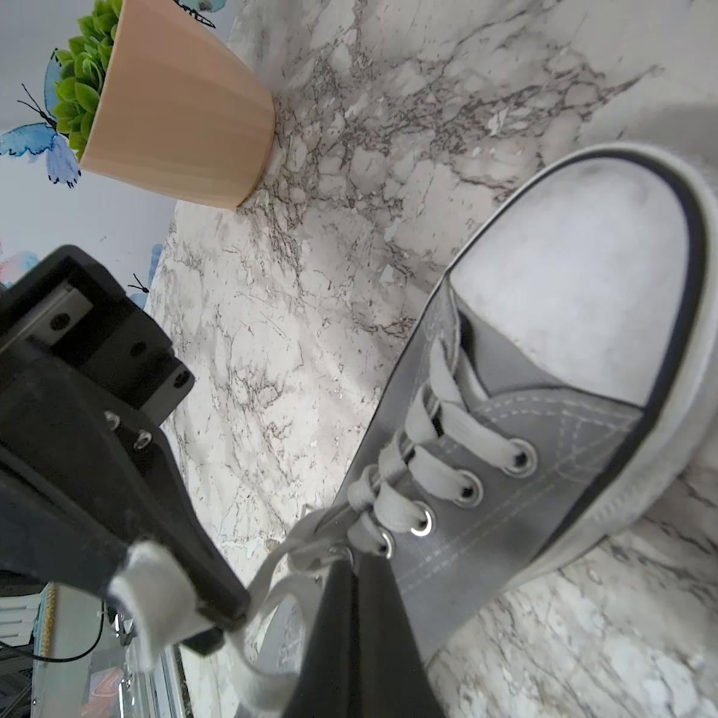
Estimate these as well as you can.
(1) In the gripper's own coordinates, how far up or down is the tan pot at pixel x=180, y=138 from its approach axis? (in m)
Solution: up: 0.090 m
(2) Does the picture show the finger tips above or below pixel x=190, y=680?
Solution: above
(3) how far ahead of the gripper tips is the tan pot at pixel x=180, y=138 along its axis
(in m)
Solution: 0.268 m
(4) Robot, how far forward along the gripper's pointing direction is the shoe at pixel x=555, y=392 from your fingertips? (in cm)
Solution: 2.2 cm
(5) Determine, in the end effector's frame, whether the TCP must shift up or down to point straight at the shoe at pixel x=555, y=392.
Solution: up
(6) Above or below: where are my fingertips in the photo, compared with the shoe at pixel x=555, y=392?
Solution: below
